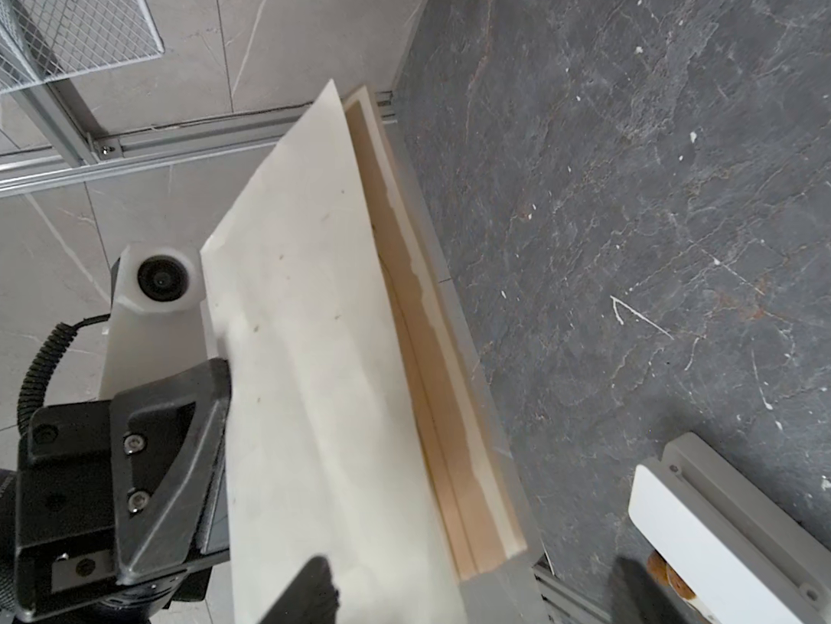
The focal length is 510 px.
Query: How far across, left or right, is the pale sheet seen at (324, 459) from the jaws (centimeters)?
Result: From here, 4.2cm to the left.
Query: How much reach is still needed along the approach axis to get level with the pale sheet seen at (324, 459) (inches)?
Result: Around 1.6in to go.
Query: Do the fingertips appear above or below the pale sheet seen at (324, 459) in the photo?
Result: In the photo, the fingertips are below the pale sheet seen at (324, 459).
